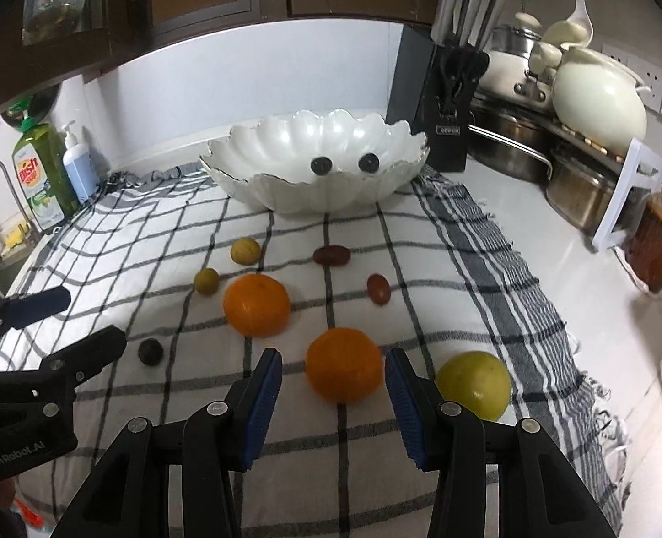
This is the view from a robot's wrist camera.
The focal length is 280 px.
Which of the two, the point at (x=361, y=366) or the point at (x=396, y=358), is further from the camera?
The point at (x=361, y=366)

Depth reading at the point at (x=548, y=414)?
133 mm

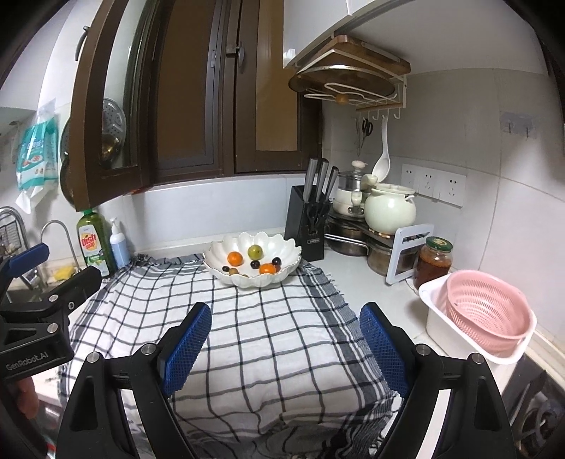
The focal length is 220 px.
Which of the two, the point at (x=339, y=107) or the point at (x=303, y=82), is further from the camera?
The point at (x=339, y=107)

Depth reading at the point at (x=131, y=206)?
605 mm

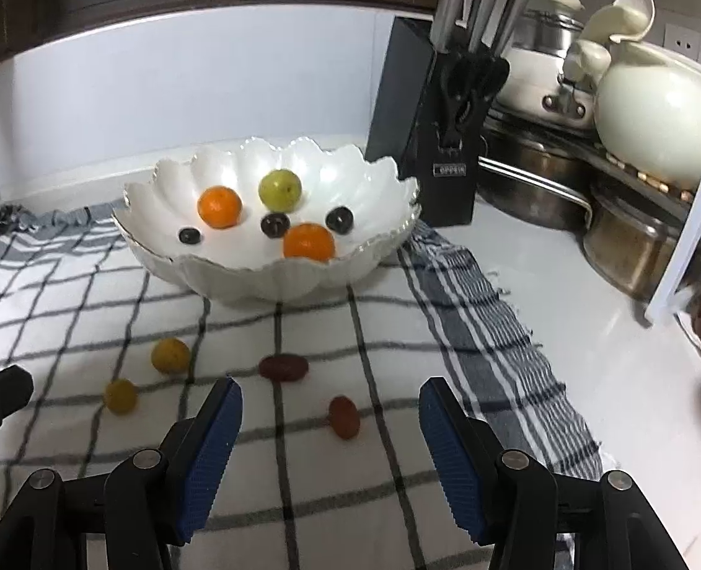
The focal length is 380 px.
Which of the two, the point at (x=170, y=468) or the point at (x=351, y=120), is further from the camera?
The point at (x=351, y=120)

Depth reading at the point at (x=186, y=218)?
385 mm

